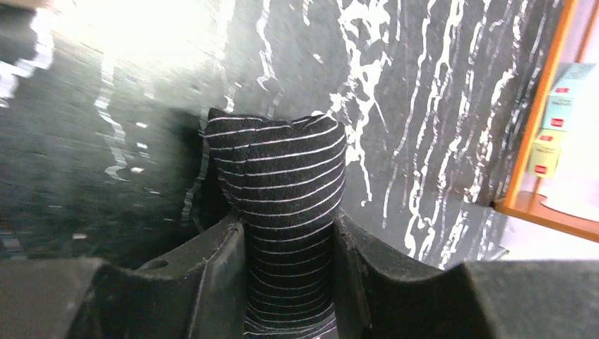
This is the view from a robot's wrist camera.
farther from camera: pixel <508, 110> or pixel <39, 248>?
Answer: pixel <508, 110>
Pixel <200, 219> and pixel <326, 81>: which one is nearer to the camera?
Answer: pixel <200, 219>
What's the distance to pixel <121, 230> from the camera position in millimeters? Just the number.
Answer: 114
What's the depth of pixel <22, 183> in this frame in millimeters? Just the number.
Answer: 91
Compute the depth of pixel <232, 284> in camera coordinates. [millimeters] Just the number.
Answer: 90
